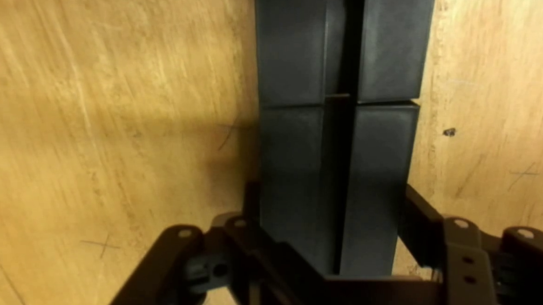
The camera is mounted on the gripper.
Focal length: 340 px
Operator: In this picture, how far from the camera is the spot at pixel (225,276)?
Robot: approx. 12 cm
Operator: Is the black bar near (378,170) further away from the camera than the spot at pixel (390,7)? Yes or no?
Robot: yes
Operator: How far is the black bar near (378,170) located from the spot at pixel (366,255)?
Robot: approx. 4 cm
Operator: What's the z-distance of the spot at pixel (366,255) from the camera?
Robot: approx. 15 cm
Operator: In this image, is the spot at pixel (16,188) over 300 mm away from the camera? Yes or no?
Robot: no
